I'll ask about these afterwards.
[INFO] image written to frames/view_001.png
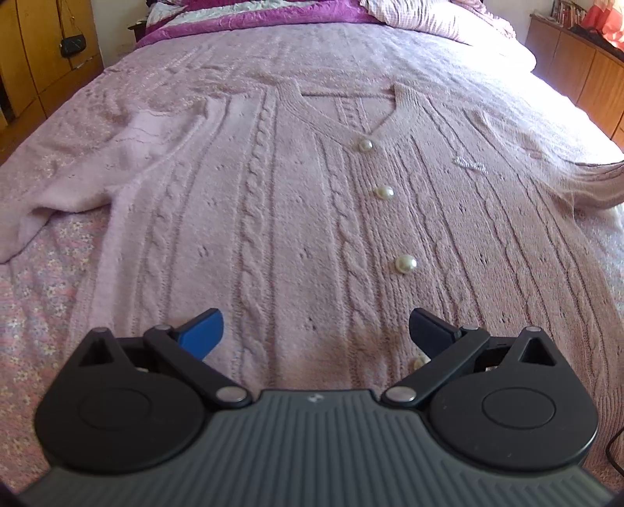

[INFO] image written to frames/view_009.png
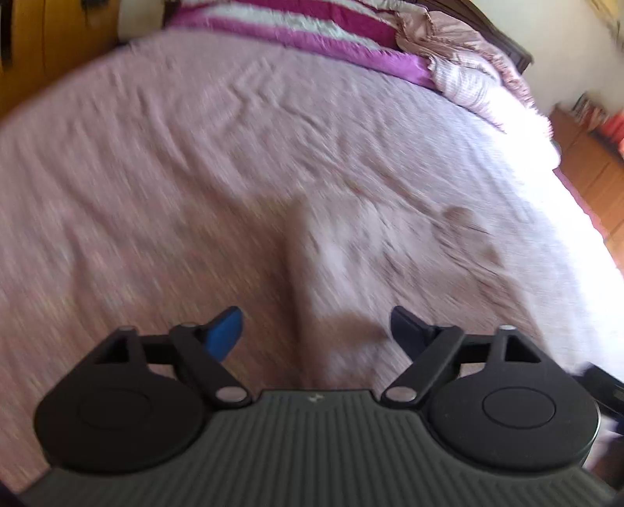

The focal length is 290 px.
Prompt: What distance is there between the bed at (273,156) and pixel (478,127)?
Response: around 86.8 cm

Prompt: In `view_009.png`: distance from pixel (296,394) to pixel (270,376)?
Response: around 11.6 cm

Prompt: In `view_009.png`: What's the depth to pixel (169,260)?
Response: around 19.8 cm

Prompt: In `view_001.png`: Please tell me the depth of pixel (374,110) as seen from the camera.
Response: around 33.1 cm

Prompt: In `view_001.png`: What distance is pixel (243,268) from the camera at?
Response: around 18.0 cm

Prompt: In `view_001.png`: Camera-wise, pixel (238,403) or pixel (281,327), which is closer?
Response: pixel (238,403)

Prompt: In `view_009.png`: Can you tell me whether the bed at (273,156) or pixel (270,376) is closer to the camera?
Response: pixel (270,376)

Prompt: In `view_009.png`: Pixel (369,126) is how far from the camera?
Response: around 48.9 cm

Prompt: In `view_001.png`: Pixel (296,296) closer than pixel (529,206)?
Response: yes

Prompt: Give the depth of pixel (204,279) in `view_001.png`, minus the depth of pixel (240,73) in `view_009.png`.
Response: -36.7 cm

